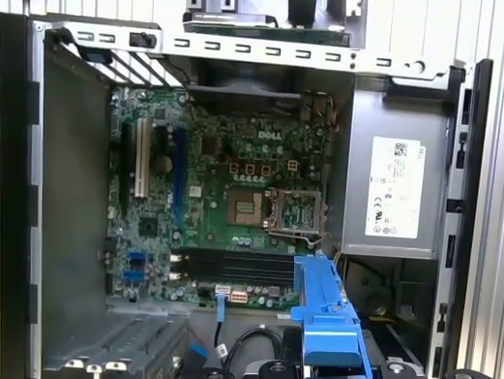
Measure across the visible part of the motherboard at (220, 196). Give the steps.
Real size: about 25.1 cm
Edges: (109, 190), (324, 202)
Size in the image = sqrt((324 - 109)^2 + (202 - 190)^2) = 215 px
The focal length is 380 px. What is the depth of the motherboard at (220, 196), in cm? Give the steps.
Depth = focal length * real size / size in the image = 380 * 25.1 / 215 = 44.4 cm
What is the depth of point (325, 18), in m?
0.432
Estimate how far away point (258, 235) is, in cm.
45.3
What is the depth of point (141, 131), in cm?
43.1
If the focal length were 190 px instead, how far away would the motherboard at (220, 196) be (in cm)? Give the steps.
Depth = focal length * real size / size in the image = 190 * 25.1 / 215 = 22.2 cm
